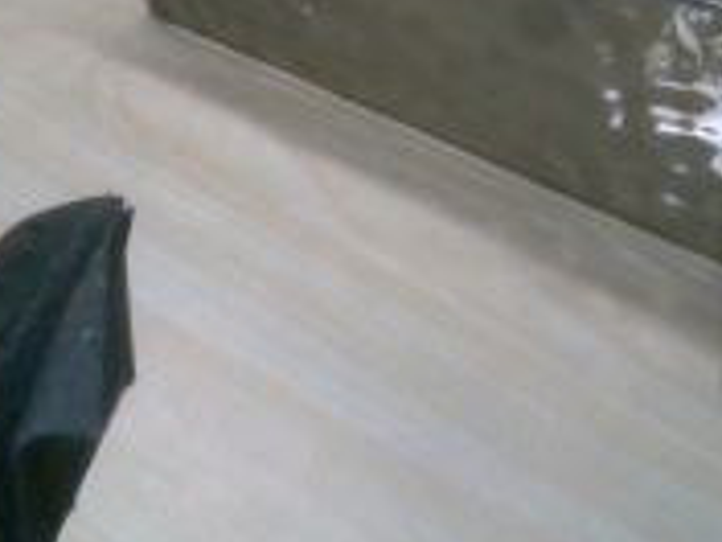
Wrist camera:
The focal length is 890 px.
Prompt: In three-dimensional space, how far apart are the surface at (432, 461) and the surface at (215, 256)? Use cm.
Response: 8.5 cm

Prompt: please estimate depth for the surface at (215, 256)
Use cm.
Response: 24.9 cm

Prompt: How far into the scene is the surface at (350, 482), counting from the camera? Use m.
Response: 0.204 m

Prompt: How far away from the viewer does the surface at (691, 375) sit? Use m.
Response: 0.214 m

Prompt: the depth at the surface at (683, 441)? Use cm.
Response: 20.4 cm

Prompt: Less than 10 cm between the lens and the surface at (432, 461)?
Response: No

